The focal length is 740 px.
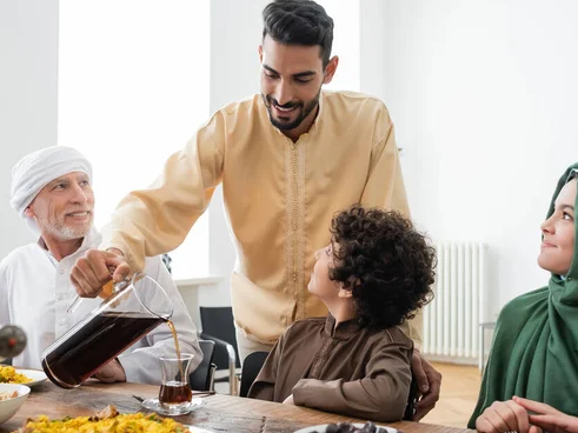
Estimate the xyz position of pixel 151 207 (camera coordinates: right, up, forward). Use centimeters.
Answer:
(-40, 3, 214)

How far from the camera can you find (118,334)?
57.0 inches

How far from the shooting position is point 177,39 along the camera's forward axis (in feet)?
16.0

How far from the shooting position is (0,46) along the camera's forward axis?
3.25 meters

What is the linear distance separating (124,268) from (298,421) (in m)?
0.50

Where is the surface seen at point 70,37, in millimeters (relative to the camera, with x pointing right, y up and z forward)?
(-1250, 1025, 4187)

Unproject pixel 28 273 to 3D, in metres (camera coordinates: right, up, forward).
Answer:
(-0.86, -0.19, 2.42)

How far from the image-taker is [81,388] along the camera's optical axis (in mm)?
1794

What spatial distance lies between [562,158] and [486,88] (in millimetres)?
956

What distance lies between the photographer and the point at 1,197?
3.25 metres

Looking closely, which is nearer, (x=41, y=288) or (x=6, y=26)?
(x=41, y=288)

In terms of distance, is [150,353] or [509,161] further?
[509,161]

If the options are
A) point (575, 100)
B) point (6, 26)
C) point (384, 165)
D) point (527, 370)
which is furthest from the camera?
point (575, 100)

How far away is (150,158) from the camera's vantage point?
4.75 meters

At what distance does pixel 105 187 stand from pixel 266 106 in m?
2.50

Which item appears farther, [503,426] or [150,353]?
[150,353]

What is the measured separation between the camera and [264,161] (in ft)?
7.44

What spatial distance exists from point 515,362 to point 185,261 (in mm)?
3415

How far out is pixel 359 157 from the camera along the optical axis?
2.24 m

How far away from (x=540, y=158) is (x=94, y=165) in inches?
155

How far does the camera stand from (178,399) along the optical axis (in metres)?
1.55

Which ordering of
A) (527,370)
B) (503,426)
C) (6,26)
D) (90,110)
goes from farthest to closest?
(90,110) → (6,26) → (527,370) → (503,426)

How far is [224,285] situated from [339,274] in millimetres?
3274
